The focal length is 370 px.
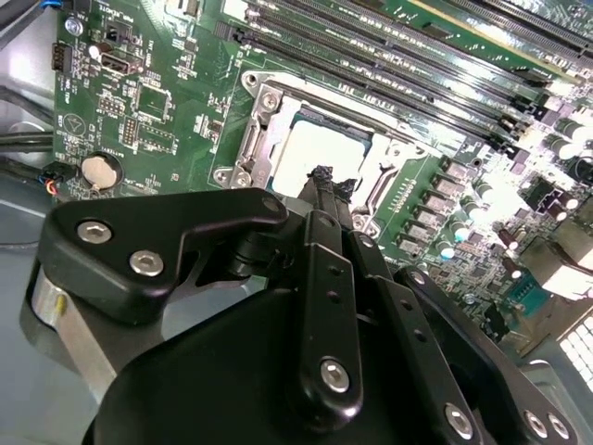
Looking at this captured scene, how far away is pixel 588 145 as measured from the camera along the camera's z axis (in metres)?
0.186

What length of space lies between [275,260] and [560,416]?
7.9 centimetres

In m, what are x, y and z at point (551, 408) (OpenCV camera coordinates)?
(0.059, 0.043, 0.084)

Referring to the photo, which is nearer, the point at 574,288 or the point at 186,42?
the point at 186,42

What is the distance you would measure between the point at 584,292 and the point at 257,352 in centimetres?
20.8

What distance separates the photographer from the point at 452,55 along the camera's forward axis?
16.7 cm

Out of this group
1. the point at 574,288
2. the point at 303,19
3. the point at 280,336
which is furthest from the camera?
the point at 574,288

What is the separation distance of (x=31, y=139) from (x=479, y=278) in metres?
0.288

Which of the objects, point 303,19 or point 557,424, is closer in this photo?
point 557,424

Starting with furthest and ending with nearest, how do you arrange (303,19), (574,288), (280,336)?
(574,288) → (303,19) → (280,336)

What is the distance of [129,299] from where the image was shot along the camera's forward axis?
0.217 feet

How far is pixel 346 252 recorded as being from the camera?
0.391 feet

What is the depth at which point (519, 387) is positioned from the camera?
0.279ft

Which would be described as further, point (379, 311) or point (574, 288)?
point (574, 288)

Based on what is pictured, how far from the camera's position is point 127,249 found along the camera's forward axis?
72 millimetres

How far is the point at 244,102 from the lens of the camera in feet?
0.616

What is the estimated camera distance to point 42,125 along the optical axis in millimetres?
218

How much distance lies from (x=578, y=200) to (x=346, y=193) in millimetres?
143

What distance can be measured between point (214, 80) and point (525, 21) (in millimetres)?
142

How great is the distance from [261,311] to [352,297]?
0.070ft

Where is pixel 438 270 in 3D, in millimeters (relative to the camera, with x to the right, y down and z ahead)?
(90, 31, 230)

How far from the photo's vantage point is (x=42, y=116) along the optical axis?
21.1 cm

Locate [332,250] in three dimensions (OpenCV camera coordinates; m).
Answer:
(0.010, 0.008, 0.103)
